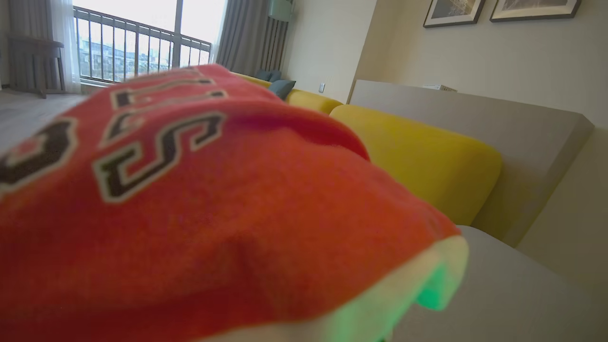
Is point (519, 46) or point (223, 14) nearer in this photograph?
point (519, 46)

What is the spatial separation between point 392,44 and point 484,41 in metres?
0.81

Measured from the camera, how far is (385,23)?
2070mm

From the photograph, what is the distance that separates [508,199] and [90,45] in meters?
4.26

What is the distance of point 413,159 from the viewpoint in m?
1.04

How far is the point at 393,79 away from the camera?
84.33 inches

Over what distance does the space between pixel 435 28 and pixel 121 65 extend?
3.66m

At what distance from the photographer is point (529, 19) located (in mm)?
1301

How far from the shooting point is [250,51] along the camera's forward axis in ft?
11.21

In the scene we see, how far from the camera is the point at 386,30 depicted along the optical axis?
6.875ft

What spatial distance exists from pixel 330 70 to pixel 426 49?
92.1cm

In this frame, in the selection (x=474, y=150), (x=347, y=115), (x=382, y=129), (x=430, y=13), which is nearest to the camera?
(x=474, y=150)

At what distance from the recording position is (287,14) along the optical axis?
3.30 metres

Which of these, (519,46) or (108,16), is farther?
(108,16)

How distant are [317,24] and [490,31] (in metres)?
1.86

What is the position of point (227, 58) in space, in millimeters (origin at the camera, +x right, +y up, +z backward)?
(-1070, 1594, -3332)

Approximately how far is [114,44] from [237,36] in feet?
5.10

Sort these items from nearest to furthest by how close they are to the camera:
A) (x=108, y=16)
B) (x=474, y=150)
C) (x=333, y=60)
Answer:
(x=474, y=150) < (x=333, y=60) < (x=108, y=16)

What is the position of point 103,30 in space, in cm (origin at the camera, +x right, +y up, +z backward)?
(-248.6, 174.0, -281.7)

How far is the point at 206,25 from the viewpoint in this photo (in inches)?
136.05

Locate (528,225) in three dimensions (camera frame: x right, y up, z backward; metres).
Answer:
(0.804, -0.196, -0.811)

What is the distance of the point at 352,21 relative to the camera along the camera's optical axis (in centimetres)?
221.8

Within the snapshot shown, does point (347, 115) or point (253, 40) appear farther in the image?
point (253, 40)
